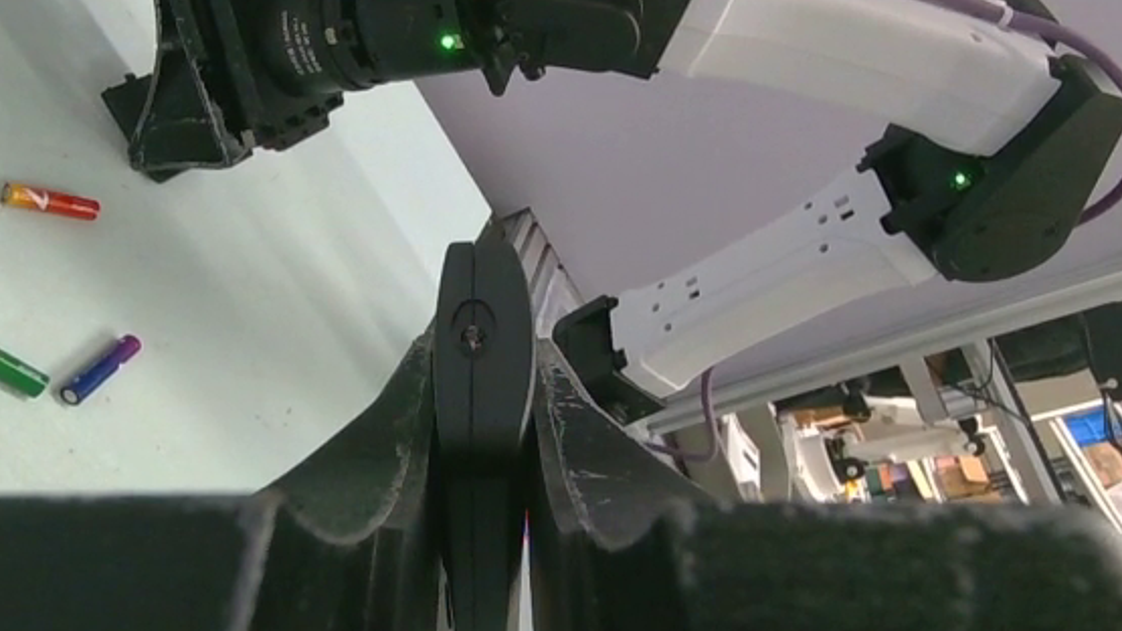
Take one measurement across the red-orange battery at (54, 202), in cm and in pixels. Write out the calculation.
Actual size: about 4.2 cm
Edges: (3, 192), (98, 212)
Apparent size = sqrt((98 - 3)^2 + (212 - 192)^2) = 97 px
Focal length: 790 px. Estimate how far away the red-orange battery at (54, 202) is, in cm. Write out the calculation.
Depth = focal length * actual size / apparent size = 790 * 4.2 / 97 = 34.2 cm
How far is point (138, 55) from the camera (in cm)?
45.7
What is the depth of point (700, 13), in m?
0.330
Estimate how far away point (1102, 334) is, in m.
0.873
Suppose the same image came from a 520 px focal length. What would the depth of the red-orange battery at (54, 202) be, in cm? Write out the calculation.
Depth = focal length * actual size / apparent size = 520 * 4.2 / 97 = 22.5 cm
